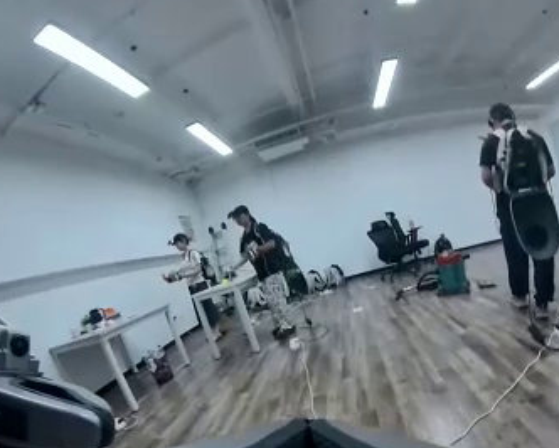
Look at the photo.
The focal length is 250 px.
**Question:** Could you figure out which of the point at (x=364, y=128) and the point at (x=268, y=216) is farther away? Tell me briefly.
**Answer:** The point at (x=268, y=216) lies farther out.

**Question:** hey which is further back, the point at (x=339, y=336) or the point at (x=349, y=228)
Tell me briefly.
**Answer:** I think the point at (x=349, y=228).

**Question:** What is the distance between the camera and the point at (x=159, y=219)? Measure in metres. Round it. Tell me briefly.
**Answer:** Somewhere near 4.5 m.

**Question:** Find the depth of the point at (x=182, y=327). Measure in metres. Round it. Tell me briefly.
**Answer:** Depth: 4.1 m.

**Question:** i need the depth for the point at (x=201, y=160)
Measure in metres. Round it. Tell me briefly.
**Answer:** Estimated at 4.9 m.

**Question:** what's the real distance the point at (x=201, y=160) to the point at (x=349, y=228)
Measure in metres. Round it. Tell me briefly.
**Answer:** roughly 3.2 m

